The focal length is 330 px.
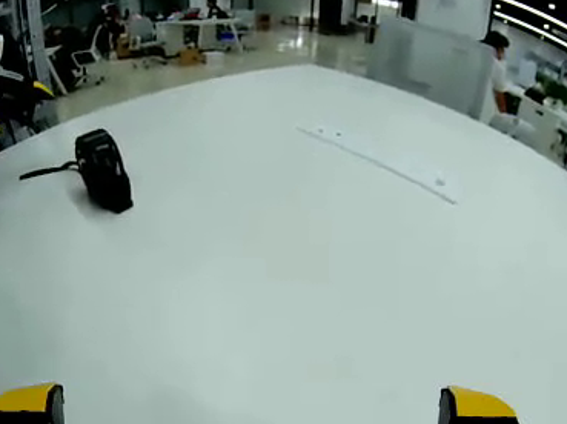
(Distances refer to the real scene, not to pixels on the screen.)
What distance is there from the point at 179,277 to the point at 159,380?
103 mm

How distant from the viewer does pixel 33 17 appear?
69.5cm

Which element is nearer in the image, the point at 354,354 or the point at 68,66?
the point at 354,354

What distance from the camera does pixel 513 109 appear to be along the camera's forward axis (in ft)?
6.692

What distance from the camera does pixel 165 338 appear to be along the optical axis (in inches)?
9.11

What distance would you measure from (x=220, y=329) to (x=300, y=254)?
0.116m

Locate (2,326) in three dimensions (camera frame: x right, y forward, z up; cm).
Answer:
(-25.8, 20.4, -10.4)

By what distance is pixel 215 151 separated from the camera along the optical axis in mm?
486

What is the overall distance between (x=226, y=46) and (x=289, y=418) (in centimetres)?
483.2

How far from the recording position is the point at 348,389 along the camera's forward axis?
213mm

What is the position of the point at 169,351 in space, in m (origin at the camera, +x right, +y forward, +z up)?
(-0.086, 0.223, -0.107)

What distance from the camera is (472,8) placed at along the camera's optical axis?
3.416m

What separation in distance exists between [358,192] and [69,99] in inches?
135.95

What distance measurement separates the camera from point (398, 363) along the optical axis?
9.15 inches

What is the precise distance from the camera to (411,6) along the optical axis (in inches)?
166.43

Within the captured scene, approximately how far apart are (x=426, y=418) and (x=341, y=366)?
0.082 m

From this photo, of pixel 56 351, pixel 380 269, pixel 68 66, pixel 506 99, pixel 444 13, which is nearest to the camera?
pixel 56 351

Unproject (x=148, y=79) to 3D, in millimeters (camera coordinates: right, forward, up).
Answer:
(-1456, 3172, 1497)

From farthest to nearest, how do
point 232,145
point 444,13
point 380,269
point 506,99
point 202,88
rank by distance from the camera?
point 444,13, point 506,99, point 202,88, point 232,145, point 380,269

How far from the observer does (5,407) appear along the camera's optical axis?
60 mm

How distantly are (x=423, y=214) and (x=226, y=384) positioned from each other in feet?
1.059

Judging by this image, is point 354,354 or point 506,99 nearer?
point 354,354

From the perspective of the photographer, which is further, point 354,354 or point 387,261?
point 387,261
